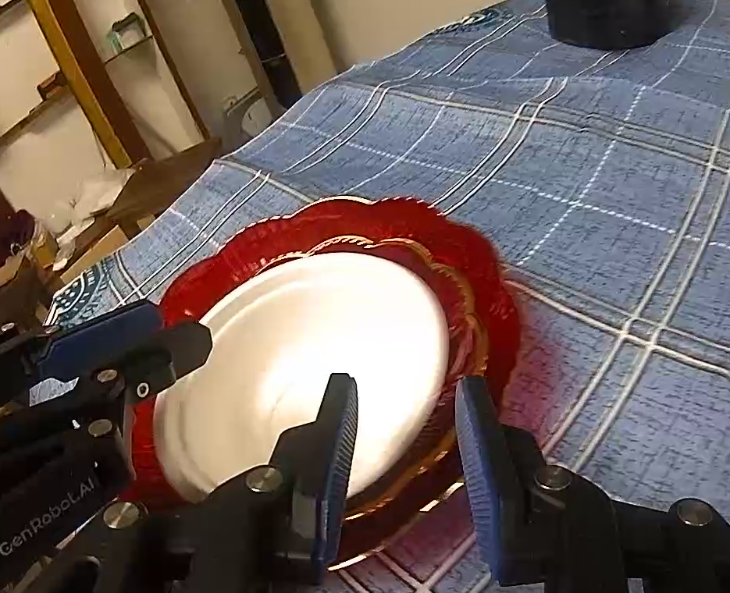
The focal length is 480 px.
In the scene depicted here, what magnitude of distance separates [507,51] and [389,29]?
1601 millimetres

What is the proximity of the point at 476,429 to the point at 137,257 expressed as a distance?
0.38 metres

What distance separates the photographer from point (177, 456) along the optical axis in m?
0.17

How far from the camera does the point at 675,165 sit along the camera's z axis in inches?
10.22

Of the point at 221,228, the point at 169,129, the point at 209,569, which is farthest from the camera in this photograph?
the point at 169,129

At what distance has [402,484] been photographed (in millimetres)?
146

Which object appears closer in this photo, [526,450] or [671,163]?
[526,450]

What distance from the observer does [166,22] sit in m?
1.73

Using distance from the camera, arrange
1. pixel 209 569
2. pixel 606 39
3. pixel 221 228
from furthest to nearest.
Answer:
pixel 606 39 → pixel 221 228 → pixel 209 569

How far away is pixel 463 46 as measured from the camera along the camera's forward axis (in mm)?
504

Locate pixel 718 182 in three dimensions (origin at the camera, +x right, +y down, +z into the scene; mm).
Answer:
(224, -69, 239)

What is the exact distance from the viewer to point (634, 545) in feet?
0.20

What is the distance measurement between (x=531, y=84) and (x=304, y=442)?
1.260 ft

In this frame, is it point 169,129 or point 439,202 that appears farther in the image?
point 169,129

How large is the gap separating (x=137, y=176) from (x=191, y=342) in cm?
156.2

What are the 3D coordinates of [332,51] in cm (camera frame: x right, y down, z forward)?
(-17.3, -119.2, 213.6)

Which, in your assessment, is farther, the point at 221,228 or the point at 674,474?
the point at 221,228

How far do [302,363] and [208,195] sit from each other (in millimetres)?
263

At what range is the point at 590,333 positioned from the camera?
20.9cm

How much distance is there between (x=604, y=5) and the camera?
38.5 centimetres

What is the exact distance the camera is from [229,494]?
0.08 meters

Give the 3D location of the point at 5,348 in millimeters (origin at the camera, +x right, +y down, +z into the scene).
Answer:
(-135, 22, 142)

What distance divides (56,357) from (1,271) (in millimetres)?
1910
